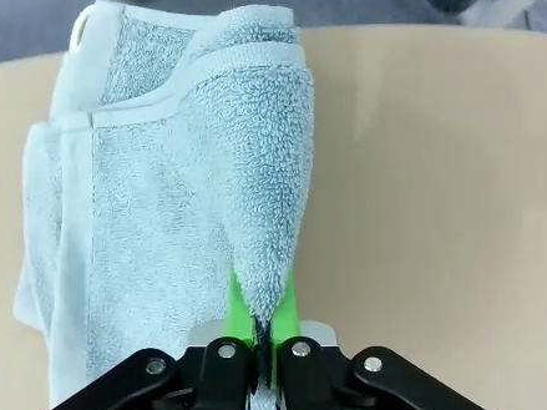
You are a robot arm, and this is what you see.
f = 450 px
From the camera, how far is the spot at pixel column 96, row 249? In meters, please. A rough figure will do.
0.19
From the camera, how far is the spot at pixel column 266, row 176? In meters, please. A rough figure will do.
0.13
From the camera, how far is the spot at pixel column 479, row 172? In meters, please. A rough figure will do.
0.21
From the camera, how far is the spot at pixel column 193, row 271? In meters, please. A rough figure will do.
0.17
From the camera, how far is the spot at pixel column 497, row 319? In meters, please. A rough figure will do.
0.21
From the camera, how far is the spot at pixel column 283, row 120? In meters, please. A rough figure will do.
0.13
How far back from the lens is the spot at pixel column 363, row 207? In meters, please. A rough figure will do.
0.22
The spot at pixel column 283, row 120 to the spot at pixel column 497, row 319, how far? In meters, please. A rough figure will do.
0.17
